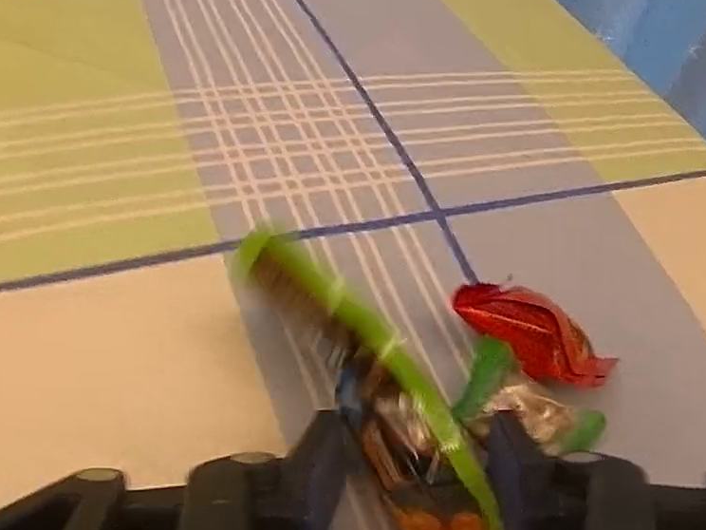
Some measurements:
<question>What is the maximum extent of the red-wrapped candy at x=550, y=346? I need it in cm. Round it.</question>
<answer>about 4 centimeters</answer>
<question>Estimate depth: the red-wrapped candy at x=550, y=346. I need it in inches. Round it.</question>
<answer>about 8 inches</answer>
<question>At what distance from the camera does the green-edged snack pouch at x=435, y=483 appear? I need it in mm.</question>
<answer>about 146 millimeters</answer>
